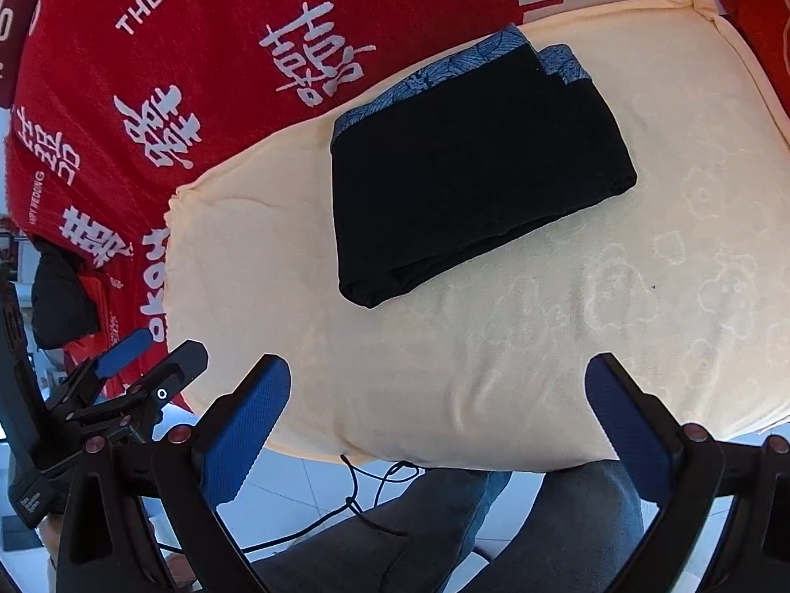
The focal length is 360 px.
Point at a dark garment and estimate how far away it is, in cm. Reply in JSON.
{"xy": [462, 166], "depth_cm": 32.0}
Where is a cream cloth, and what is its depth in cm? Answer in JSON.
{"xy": [711, 275], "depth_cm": 26.0}
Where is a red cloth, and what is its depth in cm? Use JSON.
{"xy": [216, 6], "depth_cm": 28.4}
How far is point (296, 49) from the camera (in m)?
0.37
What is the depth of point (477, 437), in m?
0.35
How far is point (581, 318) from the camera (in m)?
0.31
